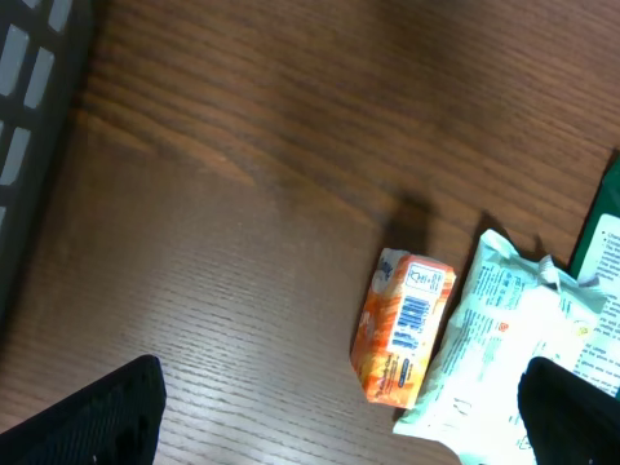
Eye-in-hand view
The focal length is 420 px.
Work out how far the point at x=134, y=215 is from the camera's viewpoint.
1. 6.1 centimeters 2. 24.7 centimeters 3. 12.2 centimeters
2
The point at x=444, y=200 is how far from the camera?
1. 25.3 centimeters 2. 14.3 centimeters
1
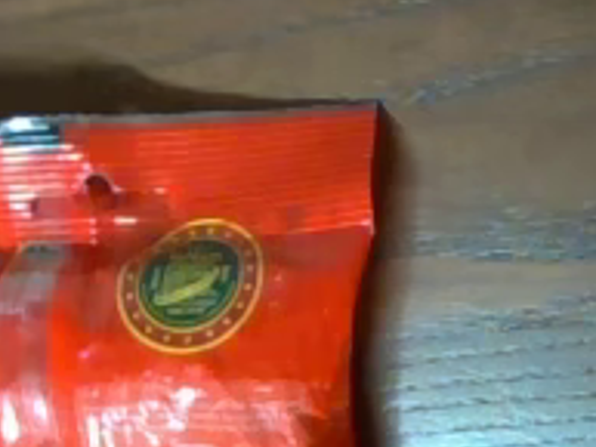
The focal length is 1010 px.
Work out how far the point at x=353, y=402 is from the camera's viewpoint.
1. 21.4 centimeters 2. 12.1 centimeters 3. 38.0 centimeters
1
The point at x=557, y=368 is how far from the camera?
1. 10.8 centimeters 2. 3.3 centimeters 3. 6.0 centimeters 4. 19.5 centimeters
4
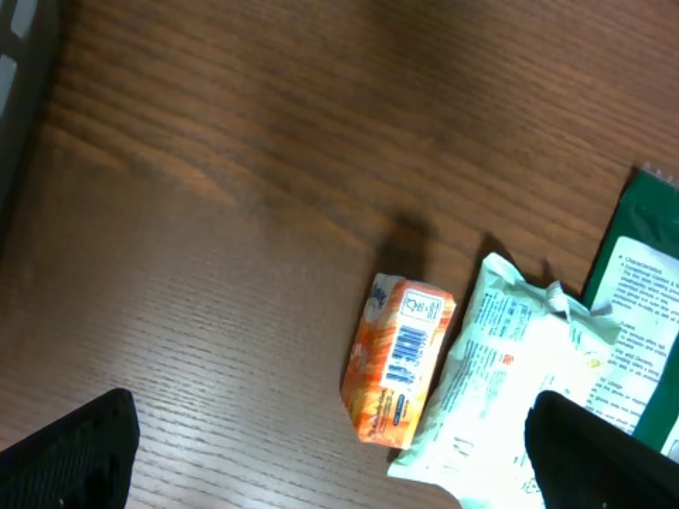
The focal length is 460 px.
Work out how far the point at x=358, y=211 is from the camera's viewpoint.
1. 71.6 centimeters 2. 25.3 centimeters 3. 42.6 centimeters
2
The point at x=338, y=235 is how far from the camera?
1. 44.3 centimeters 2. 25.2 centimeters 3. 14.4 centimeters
2
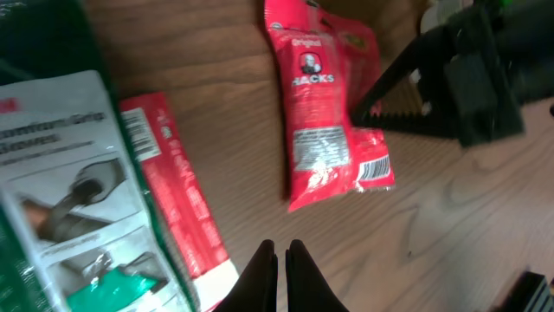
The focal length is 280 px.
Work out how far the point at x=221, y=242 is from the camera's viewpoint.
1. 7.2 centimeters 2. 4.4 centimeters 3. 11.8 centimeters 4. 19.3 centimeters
4
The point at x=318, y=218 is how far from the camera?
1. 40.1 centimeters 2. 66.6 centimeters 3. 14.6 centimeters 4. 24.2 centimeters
4
